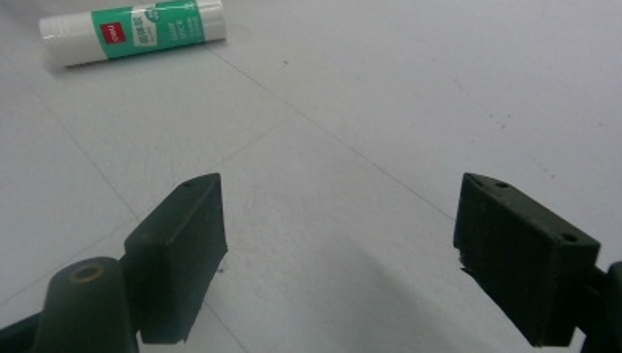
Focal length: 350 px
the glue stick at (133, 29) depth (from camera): 19 centimetres
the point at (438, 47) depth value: 23 centimetres
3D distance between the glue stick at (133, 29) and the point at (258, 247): 15 centimetres
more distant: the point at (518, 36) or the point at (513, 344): the point at (518, 36)
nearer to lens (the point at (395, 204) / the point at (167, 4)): the point at (395, 204)
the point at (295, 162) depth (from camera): 16 centimetres
